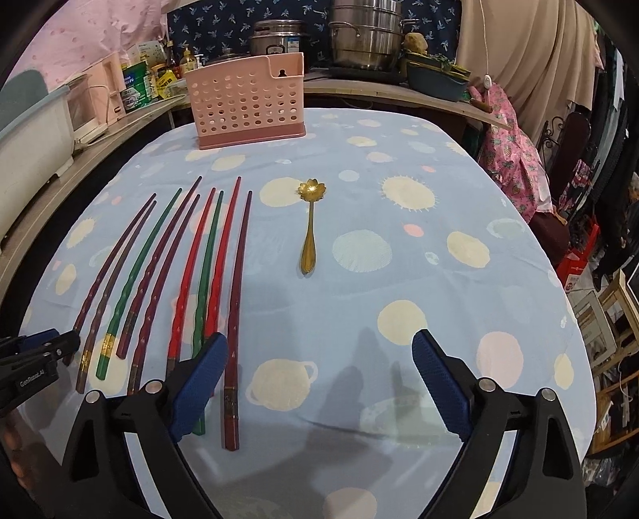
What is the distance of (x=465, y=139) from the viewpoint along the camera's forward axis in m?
0.736

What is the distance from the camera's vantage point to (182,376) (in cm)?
7.1

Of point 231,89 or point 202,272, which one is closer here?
point 202,272

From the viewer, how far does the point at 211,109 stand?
11.88 inches

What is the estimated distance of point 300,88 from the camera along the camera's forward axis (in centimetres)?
30.3

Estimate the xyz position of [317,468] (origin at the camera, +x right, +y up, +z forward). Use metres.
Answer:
(-0.002, -0.110, 0.102)

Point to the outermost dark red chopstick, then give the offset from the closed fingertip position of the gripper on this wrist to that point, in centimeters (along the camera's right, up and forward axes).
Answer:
(237,303), offset (-6.0, 1.2, 3.8)

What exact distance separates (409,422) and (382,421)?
0.016m

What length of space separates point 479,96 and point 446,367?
1254mm

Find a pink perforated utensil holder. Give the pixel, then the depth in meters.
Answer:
[248,104], 0.304 meters

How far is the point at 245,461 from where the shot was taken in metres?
0.103

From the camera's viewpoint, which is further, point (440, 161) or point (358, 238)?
point (440, 161)

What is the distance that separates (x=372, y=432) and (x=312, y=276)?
0.117 meters

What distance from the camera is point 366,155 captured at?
31.3 centimetres

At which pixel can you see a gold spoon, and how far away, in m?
[310, 223], 0.221 m

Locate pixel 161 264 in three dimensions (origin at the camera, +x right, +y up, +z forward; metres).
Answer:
(-0.146, 0.003, 0.193)

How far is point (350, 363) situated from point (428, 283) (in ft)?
0.288

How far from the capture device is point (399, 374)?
137mm

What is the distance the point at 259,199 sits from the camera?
24.7cm
